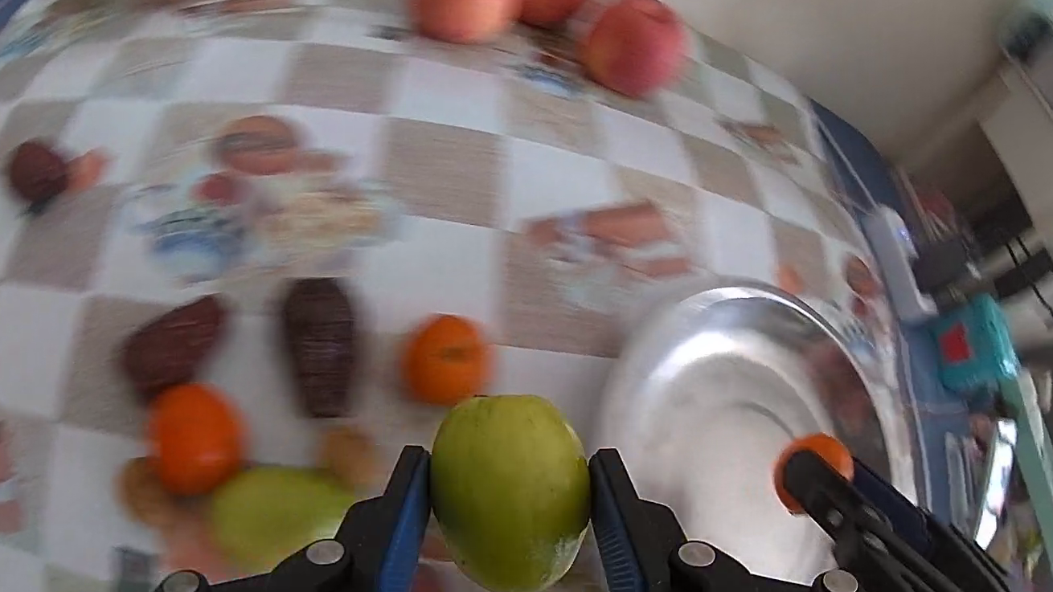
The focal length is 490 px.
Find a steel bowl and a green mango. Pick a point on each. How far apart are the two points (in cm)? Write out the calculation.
Steel bowl: at (722, 343), depth: about 26.0 cm
Green mango: at (509, 491), depth: about 10.1 cm
Offset across the image: about 12.5 cm
Depth offset = 26.0 - 10.1 = 15.9 cm
Distance = sqrt(offset across the image^2 + depth offset^2) = sqrt(12.5^2 + 15.9^2) = 20.2 cm
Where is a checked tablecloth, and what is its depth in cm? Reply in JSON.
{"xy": [448, 165], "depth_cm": 24.8}
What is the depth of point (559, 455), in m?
0.106
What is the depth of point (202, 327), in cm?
16.5
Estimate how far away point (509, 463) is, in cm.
10.2
